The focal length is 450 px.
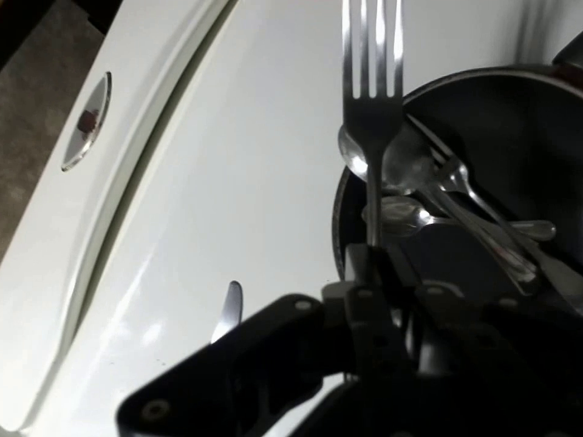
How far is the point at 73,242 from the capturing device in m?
0.371

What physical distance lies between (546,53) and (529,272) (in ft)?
0.496

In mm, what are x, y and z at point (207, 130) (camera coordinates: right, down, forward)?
(-62, -66, 332)

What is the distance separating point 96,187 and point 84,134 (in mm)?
60

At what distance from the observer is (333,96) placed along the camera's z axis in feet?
1.053

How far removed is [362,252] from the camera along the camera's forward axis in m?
0.159

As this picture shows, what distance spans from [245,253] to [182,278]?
0.052 metres

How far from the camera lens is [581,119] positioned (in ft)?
0.897

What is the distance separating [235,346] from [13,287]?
0.393 metres

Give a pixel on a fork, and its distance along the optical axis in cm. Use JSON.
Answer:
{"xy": [373, 130], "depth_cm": 17.7}

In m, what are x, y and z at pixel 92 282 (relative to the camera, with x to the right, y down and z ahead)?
(-0.163, 0.053, 0.367)

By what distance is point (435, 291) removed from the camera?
0.128 metres

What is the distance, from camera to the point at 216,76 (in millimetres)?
335

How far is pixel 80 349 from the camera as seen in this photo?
354 mm

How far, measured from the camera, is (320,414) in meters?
0.086

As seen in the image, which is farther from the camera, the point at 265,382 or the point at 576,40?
the point at 576,40

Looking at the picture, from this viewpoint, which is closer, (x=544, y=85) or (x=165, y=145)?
(x=544, y=85)

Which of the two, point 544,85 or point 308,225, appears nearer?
point 544,85
